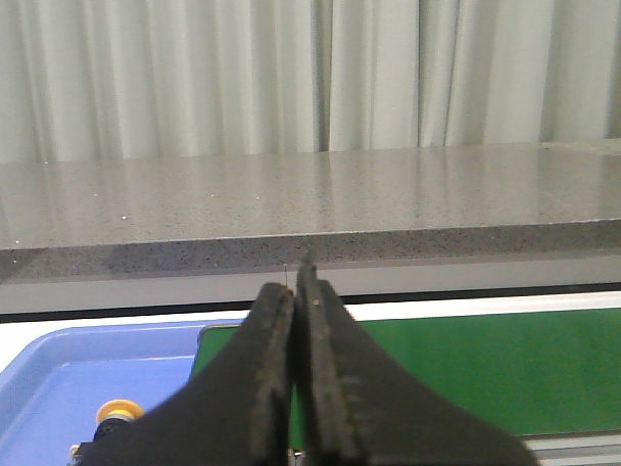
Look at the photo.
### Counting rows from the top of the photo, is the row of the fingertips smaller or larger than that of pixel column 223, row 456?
Smaller

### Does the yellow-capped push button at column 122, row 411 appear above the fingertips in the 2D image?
No

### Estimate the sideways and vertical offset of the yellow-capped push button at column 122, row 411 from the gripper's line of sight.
Left 12.9cm, down 21.6cm

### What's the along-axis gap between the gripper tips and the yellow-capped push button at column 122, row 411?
Approximately 21.3cm

